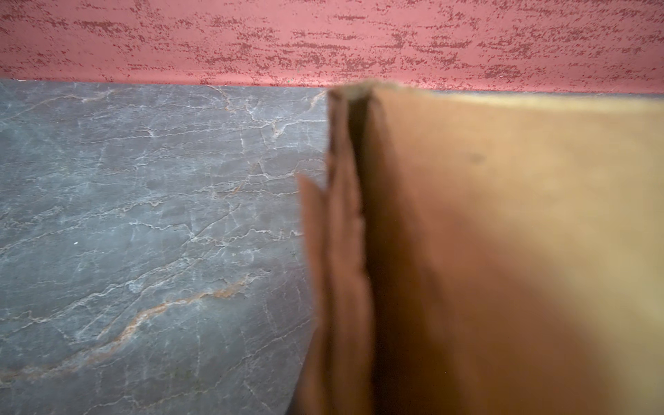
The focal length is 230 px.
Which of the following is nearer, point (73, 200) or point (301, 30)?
point (73, 200)

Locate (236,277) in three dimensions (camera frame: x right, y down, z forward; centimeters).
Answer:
(-7.0, 5.1, 17.7)

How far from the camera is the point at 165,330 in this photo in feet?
0.515

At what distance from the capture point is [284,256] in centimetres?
18.7

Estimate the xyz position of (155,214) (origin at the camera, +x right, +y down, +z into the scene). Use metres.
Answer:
(-0.152, 0.007, 0.204)

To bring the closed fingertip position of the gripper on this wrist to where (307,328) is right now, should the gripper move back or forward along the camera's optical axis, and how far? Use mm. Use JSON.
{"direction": "forward", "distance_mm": 65}

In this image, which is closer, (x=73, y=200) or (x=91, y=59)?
(x=73, y=200)

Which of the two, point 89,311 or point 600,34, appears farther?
point 600,34

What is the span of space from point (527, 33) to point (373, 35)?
0.631 feet

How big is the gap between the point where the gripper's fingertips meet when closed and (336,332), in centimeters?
6.1

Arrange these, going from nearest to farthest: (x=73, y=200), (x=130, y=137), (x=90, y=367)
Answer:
1. (x=90, y=367)
2. (x=73, y=200)
3. (x=130, y=137)

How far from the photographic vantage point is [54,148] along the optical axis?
243 millimetres

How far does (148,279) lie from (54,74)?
36.8 cm

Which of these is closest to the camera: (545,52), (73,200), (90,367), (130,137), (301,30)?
(90,367)

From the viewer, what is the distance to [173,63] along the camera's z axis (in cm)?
32.0

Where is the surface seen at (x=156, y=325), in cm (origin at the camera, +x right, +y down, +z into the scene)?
(-11.7, 7.6, 15.8)

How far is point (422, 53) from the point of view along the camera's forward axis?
0.309 meters

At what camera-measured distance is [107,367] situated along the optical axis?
145mm

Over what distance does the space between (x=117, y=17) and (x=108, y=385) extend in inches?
14.20

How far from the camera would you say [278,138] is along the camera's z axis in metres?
0.259

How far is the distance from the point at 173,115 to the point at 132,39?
12.0cm

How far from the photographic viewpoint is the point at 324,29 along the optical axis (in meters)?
0.288

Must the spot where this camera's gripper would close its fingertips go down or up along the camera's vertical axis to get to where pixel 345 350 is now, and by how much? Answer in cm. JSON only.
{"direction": "down", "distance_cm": 3.1}

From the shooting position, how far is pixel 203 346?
15.3 centimetres

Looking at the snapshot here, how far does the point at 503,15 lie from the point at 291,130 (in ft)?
0.925

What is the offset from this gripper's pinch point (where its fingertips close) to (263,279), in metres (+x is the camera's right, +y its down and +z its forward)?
(-0.049, 0.001, 0.083)

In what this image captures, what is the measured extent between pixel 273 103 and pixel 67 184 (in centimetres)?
21.6
